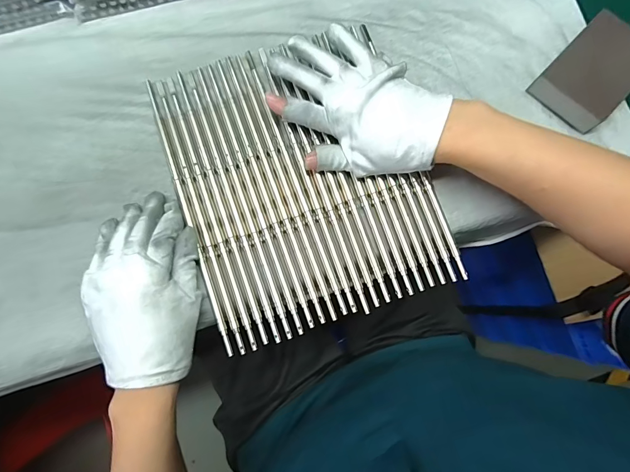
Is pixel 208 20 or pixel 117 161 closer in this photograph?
pixel 117 161

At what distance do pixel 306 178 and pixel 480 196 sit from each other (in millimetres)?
158

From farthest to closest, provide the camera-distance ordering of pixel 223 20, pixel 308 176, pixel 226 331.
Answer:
1. pixel 223 20
2. pixel 308 176
3. pixel 226 331

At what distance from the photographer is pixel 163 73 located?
13.27 inches

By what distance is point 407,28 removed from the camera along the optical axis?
1.161 ft

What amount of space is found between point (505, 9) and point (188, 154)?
0.344m

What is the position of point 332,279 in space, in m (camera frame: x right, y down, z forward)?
(0.015, 0.037, 0.299)

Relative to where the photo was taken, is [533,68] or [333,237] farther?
[533,68]

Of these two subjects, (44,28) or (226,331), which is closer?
(226,331)

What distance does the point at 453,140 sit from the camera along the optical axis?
265mm

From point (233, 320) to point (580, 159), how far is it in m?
0.291

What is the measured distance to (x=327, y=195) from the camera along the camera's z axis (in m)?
0.313

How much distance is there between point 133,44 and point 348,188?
255 mm

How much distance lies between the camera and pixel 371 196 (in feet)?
1.029

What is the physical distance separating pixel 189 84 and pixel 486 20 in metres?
0.301

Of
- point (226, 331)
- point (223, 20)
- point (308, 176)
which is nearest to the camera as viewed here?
point (226, 331)

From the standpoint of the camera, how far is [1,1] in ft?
1.057

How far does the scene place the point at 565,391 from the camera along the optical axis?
206 mm

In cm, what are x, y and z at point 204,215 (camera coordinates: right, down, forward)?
(-9.6, -1.8, 30.7)

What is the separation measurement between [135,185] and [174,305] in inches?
4.99

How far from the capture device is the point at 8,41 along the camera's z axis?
0.340 meters

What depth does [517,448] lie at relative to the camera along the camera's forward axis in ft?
0.625

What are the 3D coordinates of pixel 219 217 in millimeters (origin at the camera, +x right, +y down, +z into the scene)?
(-84, -16, 307)
